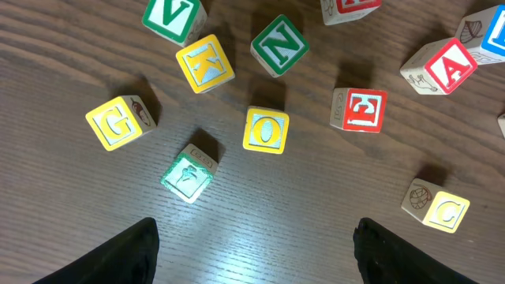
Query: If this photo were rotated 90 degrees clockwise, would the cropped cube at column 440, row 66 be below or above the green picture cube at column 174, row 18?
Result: below
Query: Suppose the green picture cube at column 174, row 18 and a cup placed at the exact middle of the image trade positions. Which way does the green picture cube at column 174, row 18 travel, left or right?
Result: right
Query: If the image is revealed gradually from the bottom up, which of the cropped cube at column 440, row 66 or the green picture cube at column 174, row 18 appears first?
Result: the cropped cube
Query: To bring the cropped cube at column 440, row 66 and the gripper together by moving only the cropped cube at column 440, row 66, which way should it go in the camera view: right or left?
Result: left
